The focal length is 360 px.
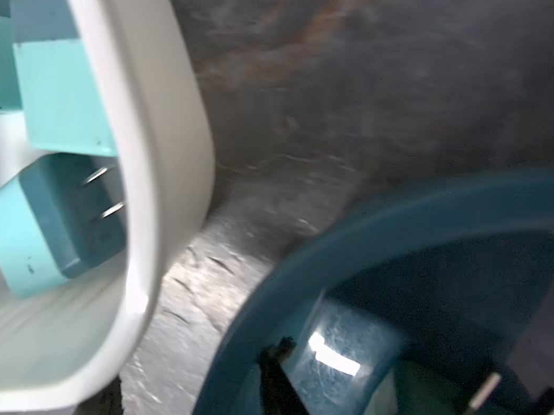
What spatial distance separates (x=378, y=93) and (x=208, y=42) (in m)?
0.053

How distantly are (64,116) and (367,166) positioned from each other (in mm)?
92

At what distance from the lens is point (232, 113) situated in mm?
117

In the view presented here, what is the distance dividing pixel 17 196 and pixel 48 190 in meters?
0.015

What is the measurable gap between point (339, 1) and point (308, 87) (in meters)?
0.022

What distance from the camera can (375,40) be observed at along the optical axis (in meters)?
0.107

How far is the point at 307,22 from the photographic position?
10.8 centimetres

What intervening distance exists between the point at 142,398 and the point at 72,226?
0.278 feet

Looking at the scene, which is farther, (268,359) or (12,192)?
(12,192)

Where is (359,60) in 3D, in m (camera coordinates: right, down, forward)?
(0.022, -0.039, 0.108)

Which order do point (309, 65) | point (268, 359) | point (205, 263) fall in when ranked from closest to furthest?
point (268, 359)
point (309, 65)
point (205, 263)

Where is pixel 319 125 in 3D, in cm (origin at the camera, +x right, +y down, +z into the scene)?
(1.1, -2.3, 11.4)

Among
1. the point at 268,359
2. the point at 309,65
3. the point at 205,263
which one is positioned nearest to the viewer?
the point at 268,359

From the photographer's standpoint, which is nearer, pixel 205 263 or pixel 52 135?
pixel 52 135

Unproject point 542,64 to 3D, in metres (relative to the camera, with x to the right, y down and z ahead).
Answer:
(0.060, -0.032, 0.103)

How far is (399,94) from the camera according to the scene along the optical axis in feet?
0.357

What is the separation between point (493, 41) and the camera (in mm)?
103

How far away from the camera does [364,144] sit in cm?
11.3

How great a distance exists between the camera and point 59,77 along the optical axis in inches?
3.61

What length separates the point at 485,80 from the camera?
10.5 centimetres

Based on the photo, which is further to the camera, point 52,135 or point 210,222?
point 210,222

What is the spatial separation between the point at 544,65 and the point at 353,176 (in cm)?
4.8

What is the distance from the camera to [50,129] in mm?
97
